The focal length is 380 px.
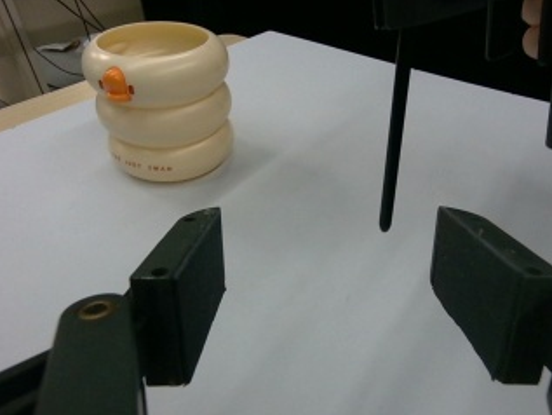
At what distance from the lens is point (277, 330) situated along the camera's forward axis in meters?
0.213

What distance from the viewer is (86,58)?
262 millimetres

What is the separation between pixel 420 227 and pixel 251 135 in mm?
182

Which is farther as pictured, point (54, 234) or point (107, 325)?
point (54, 234)

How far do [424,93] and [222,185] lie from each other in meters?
0.287

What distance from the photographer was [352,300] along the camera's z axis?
0.747ft

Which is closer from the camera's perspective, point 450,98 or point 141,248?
point 141,248

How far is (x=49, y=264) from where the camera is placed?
249mm

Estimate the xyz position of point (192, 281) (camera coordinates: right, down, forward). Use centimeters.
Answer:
(-1.7, 1.5, 7.9)

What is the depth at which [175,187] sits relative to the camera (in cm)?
30.9

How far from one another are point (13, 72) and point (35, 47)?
0.154 meters

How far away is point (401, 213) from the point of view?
287mm

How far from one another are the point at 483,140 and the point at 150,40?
32.4cm

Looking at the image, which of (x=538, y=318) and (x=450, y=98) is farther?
(x=450, y=98)

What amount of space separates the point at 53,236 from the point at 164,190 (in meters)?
0.082

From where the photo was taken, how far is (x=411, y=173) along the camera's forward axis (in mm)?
326

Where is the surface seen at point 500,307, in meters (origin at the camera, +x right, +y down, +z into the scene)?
(0.045, 0.020, 0.072)

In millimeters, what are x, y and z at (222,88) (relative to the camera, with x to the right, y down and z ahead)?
(-41, -92, 295)

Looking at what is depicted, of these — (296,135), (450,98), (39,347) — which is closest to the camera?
(39,347)

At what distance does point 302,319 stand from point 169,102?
168 mm

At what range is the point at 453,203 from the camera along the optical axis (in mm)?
297

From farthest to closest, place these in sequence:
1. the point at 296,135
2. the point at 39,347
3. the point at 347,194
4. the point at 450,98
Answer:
the point at 450,98 → the point at 296,135 → the point at 347,194 → the point at 39,347

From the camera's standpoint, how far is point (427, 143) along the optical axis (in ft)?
1.191
